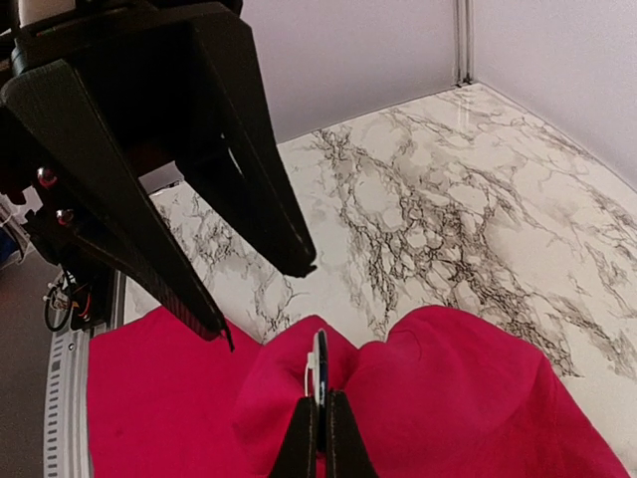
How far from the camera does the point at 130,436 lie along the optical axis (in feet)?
0.88

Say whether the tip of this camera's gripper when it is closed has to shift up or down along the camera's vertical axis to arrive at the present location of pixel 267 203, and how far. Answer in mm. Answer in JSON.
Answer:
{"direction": "up", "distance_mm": 61}

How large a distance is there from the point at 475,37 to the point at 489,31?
48 mm

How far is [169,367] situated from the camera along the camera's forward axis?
1.042 ft

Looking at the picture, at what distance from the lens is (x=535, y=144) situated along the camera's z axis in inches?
17.06

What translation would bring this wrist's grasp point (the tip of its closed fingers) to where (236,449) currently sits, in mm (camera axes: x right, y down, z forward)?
(-64, 130, 157)

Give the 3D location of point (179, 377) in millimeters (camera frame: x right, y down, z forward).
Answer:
(-132, 142, 309)

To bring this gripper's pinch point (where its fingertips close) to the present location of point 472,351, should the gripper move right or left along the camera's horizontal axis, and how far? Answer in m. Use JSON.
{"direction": "right", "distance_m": 0.122}

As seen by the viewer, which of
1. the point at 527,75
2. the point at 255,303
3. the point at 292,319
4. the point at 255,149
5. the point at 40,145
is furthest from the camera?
the point at 527,75

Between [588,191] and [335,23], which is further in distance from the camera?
[335,23]

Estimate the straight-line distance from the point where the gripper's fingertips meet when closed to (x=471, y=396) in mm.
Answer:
162

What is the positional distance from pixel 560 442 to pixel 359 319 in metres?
0.22

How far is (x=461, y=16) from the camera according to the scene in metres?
0.55

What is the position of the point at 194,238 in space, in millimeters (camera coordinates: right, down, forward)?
(-158, 2, 450)

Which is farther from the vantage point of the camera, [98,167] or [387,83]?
[387,83]

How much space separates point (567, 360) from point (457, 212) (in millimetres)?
211

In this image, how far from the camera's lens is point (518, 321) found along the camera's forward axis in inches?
10.89

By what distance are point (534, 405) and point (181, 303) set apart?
267 millimetres

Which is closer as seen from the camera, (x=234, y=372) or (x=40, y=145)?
(x=40, y=145)

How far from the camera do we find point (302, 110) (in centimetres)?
62.1

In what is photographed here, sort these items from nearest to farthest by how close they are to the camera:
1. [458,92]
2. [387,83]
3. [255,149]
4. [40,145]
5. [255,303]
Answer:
[40,145]
[255,149]
[255,303]
[458,92]
[387,83]

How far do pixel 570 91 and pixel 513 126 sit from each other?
12.4 centimetres

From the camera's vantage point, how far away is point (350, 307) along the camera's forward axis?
0.33 m

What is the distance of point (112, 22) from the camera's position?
7.2 centimetres

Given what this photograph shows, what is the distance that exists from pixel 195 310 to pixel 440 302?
11.28 inches

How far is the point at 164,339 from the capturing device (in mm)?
343

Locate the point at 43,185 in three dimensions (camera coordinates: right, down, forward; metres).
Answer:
(-0.081, -0.015, 0.082)
